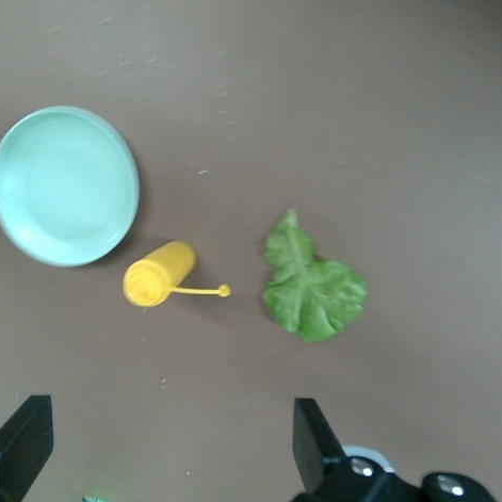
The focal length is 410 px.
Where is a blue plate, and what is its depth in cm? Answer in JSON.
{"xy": [65, 185], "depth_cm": 54.6}
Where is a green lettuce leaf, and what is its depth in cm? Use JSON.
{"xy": [313, 295], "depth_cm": 51.9}
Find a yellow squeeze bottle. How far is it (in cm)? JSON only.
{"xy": [152, 277], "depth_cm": 39.7}
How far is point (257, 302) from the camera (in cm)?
54.2
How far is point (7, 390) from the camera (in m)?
0.63
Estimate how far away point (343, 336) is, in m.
0.53
